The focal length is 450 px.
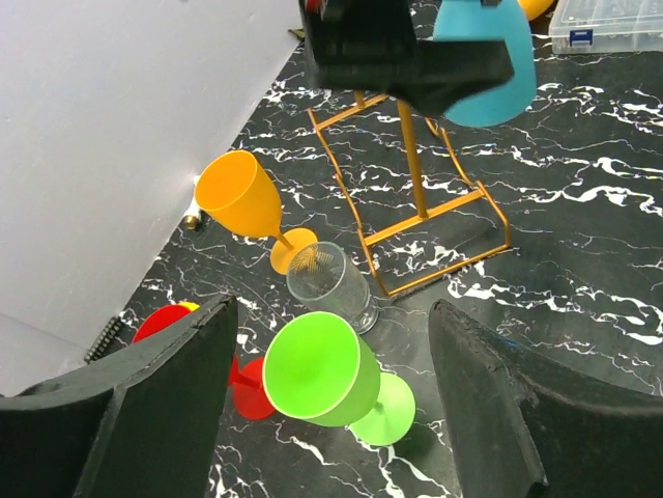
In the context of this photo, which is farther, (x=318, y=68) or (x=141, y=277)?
(x=141, y=277)

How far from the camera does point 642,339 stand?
0.400 meters

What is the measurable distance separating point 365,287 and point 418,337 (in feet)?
0.270

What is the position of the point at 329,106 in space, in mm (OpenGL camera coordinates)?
(-2, 242, -763)

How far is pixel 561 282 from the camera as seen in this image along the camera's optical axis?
0.456 meters

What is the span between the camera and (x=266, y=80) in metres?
0.873

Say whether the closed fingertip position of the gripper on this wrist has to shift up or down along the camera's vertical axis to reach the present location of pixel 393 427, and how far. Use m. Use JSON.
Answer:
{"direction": "down", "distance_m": 0.162}

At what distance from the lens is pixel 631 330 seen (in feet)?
1.336

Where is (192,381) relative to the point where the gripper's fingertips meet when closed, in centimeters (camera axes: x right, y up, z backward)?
(-3.2, -1.2, 4.4)

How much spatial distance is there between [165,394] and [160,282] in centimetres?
67.5

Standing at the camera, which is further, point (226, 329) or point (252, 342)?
point (252, 342)

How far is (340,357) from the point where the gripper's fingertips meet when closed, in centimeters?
25.9

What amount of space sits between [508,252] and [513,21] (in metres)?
0.245

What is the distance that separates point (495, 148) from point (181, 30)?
52.1 centimetres

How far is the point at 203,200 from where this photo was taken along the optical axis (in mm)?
515

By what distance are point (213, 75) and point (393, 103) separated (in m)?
0.320

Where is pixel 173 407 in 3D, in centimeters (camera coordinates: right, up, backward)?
(-3.3, -3.3, -9.3)

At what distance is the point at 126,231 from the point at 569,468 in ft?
2.433

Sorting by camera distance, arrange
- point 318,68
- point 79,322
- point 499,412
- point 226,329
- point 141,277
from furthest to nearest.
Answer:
1. point 141,277
2. point 79,322
3. point 318,68
4. point 226,329
5. point 499,412

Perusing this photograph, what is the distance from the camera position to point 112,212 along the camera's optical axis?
2.247 feet

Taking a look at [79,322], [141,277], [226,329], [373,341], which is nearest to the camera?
[226,329]

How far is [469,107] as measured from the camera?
374 millimetres

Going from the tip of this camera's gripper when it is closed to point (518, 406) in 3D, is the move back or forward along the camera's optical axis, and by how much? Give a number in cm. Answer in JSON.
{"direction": "back", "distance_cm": 7.3}

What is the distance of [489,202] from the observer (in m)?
0.539

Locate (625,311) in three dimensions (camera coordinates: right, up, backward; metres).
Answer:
(0.280, -0.060, -0.417)

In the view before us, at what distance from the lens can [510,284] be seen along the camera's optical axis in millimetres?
478

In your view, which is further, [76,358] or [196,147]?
[196,147]
